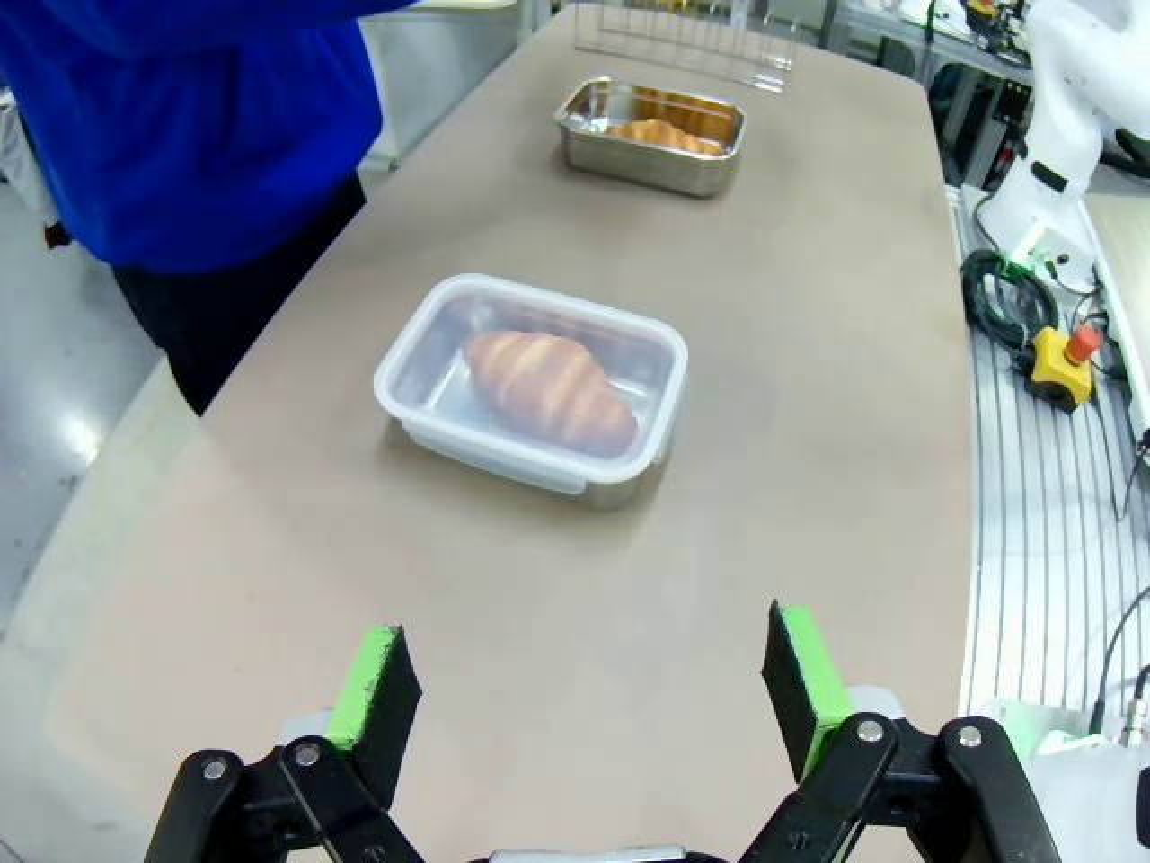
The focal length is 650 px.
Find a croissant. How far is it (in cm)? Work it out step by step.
Position in the image: (548, 387)
Edges: (517, 424), (590, 352)
Apparent size = √((590 - 517)² + (424 - 352)²) = 103 px
Actual size ≈ 7.1 cm
Distance = focal length × actual size / apparent size = 650 × 7.1 / 103 = 44.8 cm
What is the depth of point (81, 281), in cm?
184.4
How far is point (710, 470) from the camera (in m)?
0.452
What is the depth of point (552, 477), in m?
0.408
